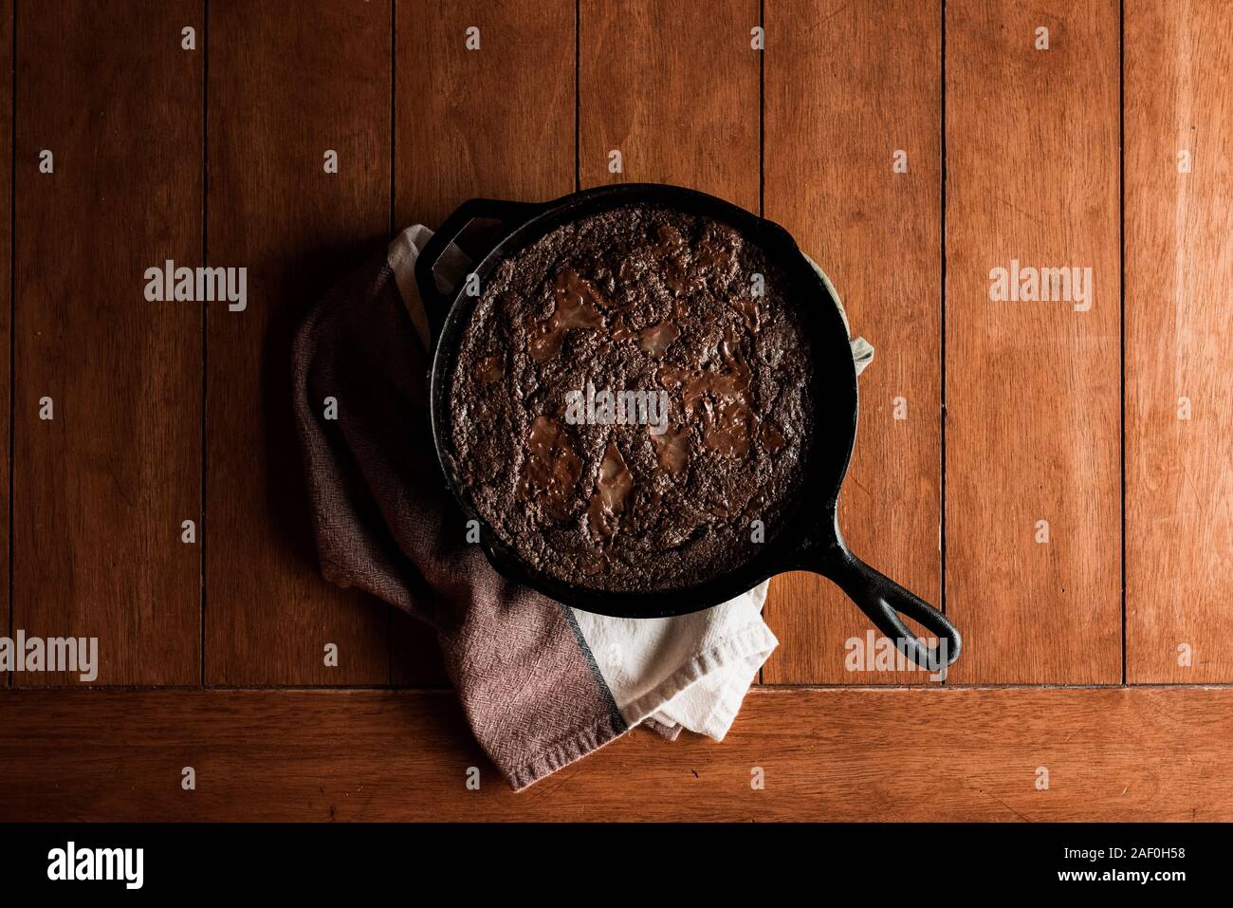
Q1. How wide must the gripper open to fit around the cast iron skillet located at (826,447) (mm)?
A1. Best guess: 270 millimetres.

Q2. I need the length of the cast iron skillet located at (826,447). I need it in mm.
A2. Roughly 435 millimetres at its longest.

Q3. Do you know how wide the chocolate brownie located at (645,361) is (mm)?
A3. roughly 253 millimetres

